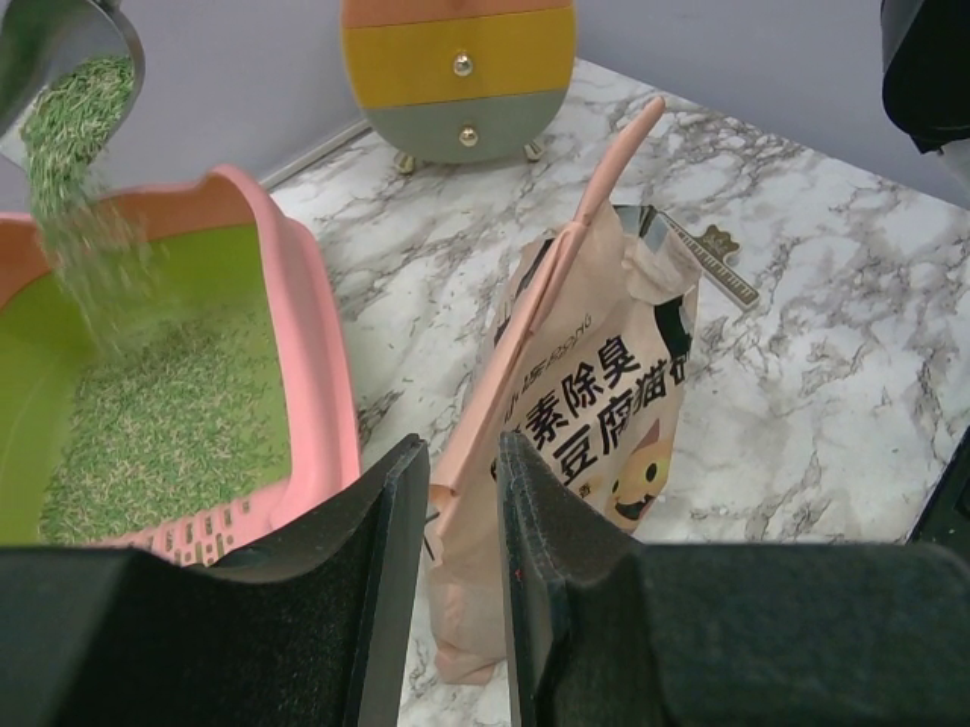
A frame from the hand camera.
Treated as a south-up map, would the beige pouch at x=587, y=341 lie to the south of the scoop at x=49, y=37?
No.
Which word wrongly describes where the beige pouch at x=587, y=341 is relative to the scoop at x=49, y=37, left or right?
Left.
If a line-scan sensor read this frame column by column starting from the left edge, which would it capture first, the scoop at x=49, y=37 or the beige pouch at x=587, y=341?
The scoop.
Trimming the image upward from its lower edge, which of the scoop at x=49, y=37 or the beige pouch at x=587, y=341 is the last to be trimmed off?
The scoop.
